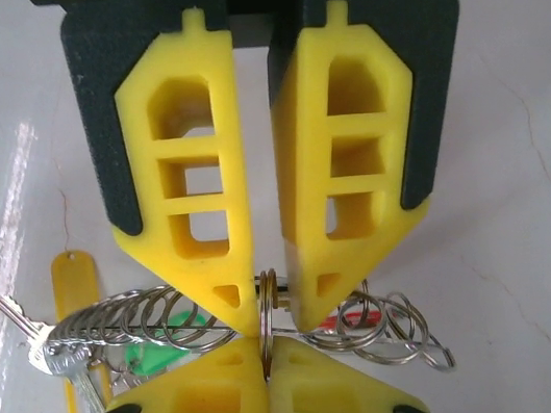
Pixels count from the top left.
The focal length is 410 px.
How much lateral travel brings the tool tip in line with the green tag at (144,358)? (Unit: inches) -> left 2.6 in
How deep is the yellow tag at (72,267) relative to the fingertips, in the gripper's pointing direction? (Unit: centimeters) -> 12.3 cm
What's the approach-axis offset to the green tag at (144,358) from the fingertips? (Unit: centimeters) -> 9.5 cm
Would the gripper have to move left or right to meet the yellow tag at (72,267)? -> left
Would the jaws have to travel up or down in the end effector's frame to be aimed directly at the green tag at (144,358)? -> down
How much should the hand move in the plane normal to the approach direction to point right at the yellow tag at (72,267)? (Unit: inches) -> left 4.3 in, then down 2.3 in
